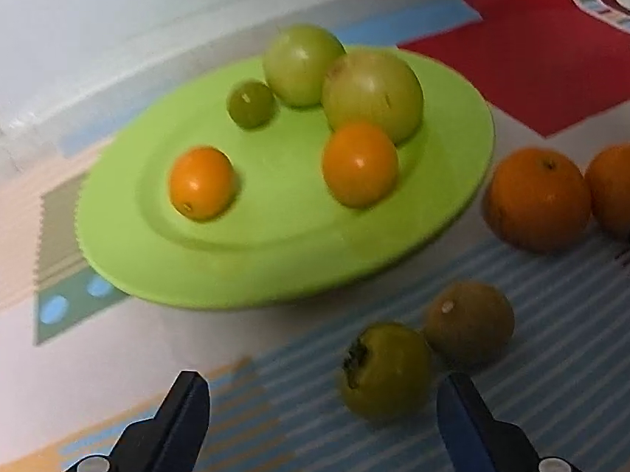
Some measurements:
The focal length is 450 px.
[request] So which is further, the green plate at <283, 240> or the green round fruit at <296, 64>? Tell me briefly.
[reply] Farther: the green round fruit
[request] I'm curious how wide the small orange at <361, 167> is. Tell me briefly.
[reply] Just about 3.2 cm.
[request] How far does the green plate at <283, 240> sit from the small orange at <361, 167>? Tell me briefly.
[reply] Straight line: 4.4 cm.
